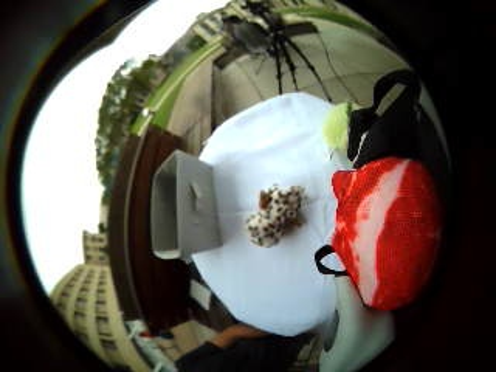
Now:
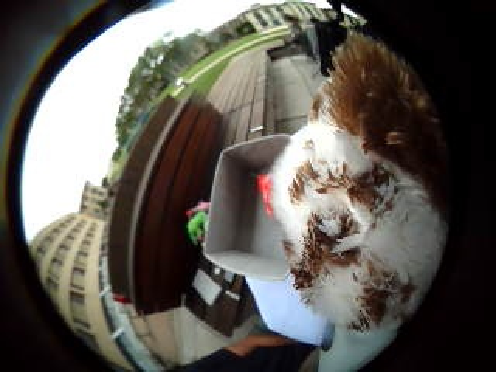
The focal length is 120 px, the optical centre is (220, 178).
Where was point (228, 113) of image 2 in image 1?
[186, 133]
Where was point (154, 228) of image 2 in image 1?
[142, 250]
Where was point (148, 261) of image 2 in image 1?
[144, 281]
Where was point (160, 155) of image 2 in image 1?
[133, 187]
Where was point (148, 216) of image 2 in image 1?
[134, 241]
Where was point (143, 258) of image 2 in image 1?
[139, 279]
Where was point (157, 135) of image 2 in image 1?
[128, 170]
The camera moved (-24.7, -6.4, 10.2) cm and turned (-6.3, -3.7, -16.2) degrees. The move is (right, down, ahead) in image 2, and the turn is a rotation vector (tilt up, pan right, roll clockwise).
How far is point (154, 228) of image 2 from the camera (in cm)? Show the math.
Same point in image 1: (142, 250)
Lens distortion: too large to triangulate
Estimated depth: about 83.6 cm
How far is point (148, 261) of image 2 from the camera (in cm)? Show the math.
Same point in image 1: (144, 281)
Lens distortion: too large to triangulate
Estimated depth: about 74.6 cm
